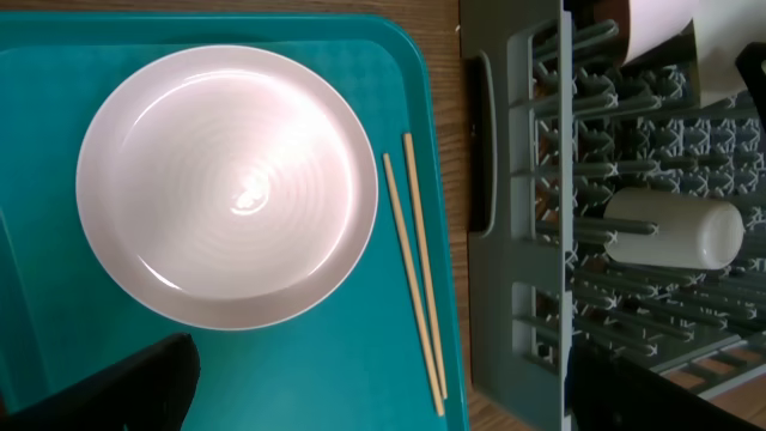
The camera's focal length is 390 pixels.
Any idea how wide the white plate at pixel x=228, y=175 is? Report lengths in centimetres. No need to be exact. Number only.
18
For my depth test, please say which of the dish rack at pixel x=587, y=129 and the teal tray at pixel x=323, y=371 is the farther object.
dish rack
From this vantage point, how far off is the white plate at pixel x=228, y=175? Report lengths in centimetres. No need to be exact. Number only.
26
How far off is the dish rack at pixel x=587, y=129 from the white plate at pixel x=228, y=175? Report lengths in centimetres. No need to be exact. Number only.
33
